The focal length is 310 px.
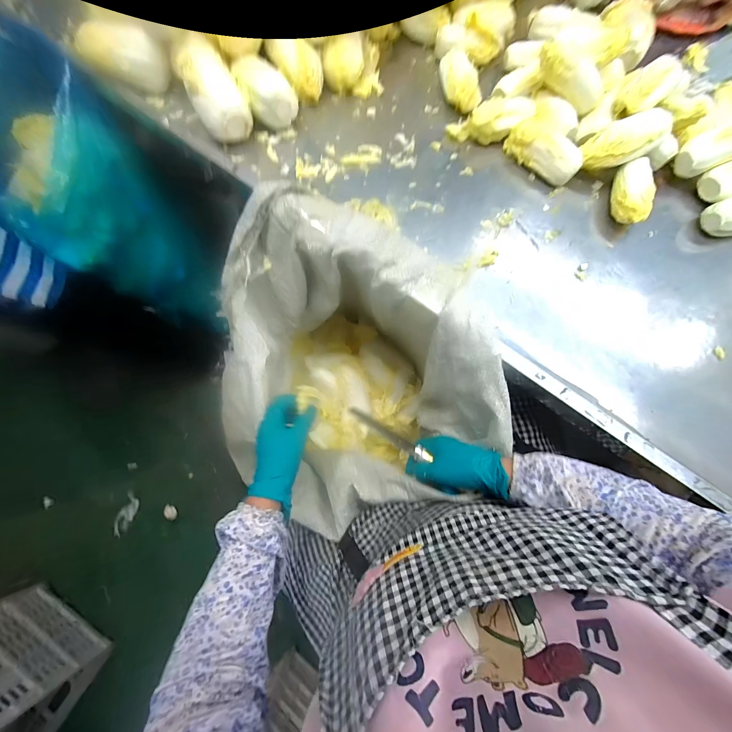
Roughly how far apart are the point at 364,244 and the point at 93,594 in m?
1.578

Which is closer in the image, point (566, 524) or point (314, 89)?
point (566, 524)

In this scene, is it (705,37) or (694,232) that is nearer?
(694,232)

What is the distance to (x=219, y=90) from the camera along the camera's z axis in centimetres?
47.5

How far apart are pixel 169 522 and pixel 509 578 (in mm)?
1347

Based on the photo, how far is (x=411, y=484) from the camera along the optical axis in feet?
1.482

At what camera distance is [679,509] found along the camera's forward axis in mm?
297

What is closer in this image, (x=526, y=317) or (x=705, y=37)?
(x=526, y=317)

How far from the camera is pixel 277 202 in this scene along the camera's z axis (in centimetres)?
45.1

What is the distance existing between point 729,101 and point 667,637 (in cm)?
78.9

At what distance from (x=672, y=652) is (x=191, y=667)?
1.136 feet

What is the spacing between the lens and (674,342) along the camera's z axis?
425 mm

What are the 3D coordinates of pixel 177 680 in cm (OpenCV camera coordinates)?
(-16.1, 26.9, 26.6)

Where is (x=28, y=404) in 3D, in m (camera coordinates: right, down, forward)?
(-1.441, 0.165, 1.329)

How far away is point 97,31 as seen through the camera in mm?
485

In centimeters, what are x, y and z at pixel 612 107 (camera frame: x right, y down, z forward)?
(36.7, -38.5, 46.3)

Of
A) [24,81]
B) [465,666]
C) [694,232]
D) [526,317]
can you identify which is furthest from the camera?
[24,81]

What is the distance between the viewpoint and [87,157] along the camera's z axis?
631mm

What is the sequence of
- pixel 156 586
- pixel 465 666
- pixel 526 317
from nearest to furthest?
1. pixel 465 666
2. pixel 526 317
3. pixel 156 586

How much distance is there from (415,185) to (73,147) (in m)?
0.670

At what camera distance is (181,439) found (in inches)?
49.01

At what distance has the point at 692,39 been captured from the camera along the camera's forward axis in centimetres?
58.7

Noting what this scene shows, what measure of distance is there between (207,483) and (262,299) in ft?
3.308
